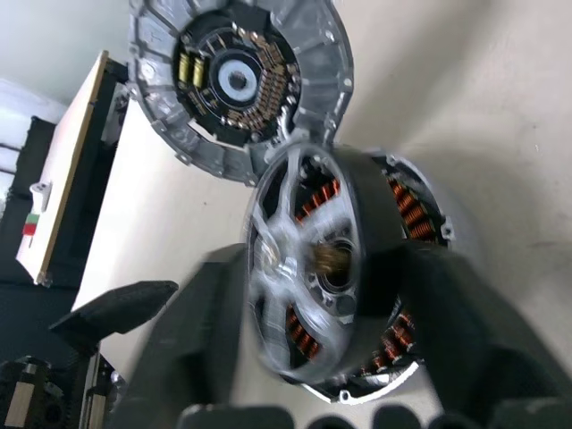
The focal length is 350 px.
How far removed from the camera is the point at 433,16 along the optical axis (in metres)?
0.162

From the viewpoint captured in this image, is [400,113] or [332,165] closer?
[332,165]

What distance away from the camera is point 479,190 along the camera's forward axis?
12.9 centimetres

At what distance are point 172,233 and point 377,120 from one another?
22.9 centimetres

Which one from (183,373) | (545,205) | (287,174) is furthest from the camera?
(287,174)

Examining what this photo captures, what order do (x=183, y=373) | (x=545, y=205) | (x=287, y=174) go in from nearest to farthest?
1. (x=183, y=373)
2. (x=545, y=205)
3. (x=287, y=174)

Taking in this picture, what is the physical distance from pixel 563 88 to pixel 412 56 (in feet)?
0.225

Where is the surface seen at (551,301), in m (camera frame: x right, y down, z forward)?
(0.082, 0.027, 0.105)

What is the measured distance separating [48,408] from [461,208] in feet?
0.648

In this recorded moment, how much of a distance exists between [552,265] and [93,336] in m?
0.206

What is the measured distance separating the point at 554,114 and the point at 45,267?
123.2 cm

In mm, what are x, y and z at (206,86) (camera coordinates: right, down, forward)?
(-33, -55, 151)

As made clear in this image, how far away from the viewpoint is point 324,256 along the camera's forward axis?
112mm

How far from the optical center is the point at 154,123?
162mm

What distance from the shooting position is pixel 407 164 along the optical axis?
0.403 ft

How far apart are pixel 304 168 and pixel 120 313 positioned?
123mm

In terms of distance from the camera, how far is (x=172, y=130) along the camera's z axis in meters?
0.164

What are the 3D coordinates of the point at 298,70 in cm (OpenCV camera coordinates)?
(0.6, -5.7, 13.9)

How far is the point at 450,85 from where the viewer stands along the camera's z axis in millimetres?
148

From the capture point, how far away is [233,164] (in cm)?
16.7

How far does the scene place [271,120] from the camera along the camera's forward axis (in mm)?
153
